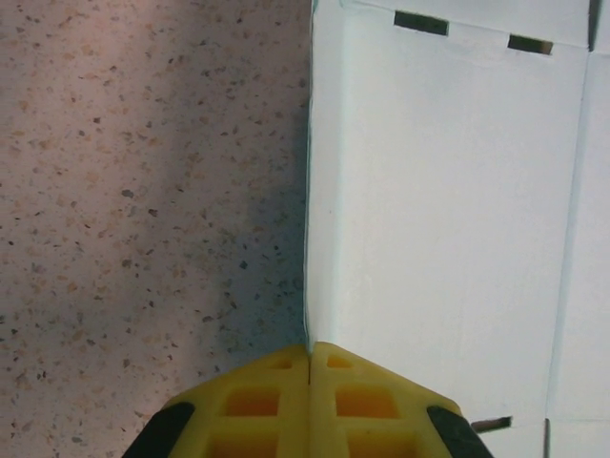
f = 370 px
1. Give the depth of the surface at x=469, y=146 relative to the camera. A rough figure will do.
139 millimeters
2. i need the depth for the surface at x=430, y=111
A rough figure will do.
136 millimeters
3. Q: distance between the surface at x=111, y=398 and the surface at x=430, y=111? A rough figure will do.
165 millimeters
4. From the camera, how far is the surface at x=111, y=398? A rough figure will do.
145 millimeters
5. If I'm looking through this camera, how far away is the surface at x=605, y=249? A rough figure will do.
150 millimeters
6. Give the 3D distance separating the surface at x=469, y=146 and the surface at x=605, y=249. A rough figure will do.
74 millimeters
